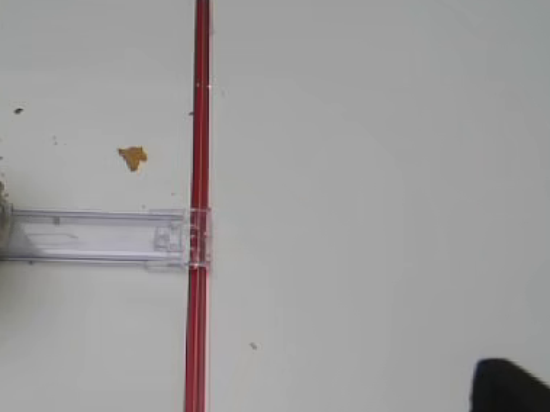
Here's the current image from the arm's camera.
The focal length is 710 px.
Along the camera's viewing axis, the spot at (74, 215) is forty-one centimetres out.
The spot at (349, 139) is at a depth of forty-seven centimetres.
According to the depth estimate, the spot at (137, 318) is thirty-seven centimetres from the camera.
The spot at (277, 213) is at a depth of forty-three centimetres.
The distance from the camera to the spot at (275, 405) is thirty-five centimetres.
